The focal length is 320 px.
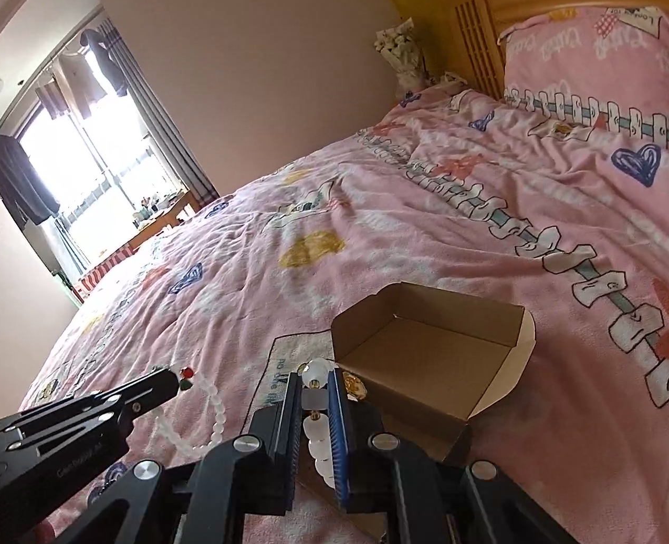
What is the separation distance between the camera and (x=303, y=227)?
27.04 inches

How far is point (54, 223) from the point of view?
2250mm

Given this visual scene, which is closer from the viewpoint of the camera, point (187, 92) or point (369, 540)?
point (369, 540)

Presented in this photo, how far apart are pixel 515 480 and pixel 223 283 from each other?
60.4 centimetres

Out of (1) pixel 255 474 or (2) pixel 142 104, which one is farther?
(2) pixel 142 104

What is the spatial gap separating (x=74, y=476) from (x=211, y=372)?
1.161 feet

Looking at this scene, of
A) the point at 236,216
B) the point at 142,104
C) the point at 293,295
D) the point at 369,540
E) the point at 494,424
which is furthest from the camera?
the point at 142,104

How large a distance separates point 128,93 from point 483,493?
9.046 feet

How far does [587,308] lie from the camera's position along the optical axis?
249 mm

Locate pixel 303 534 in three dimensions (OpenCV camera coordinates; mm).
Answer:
(-20, 206, 192)

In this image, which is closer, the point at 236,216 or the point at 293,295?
the point at 293,295

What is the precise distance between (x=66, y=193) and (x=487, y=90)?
3.402 m

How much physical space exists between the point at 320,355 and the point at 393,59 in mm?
1638

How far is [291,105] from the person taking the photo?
1.669 m

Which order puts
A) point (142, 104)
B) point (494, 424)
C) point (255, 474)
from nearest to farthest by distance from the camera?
point (255, 474) → point (494, 424) → point (142, 104)

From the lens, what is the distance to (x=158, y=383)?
0.159 meters

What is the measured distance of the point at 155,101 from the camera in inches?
74.75

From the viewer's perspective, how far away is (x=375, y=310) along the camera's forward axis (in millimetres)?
341

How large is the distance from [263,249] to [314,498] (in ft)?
1.731

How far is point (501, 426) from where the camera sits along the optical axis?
213 millimetres

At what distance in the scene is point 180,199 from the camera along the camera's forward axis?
212.3 cm

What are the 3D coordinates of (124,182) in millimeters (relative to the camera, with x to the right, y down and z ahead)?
(-1849, -850, 2374)

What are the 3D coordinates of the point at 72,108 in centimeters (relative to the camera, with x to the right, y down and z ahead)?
(-168.9, -114.6, 139.9)
